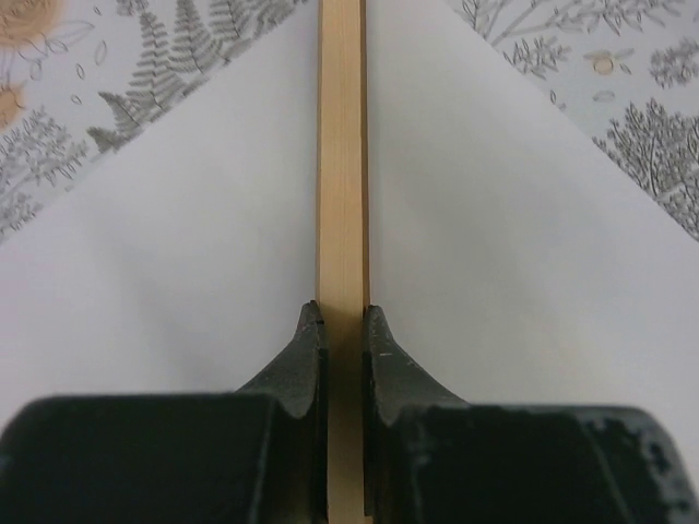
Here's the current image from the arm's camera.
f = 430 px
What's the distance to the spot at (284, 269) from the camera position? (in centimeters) 17.5 cm.
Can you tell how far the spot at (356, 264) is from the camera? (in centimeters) 14.3 cm.
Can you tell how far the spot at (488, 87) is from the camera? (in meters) 0.179 m.
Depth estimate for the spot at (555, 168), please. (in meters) 0.169 m.
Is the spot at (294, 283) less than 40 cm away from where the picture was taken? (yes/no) Yes.
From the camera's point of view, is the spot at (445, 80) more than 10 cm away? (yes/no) Yes.
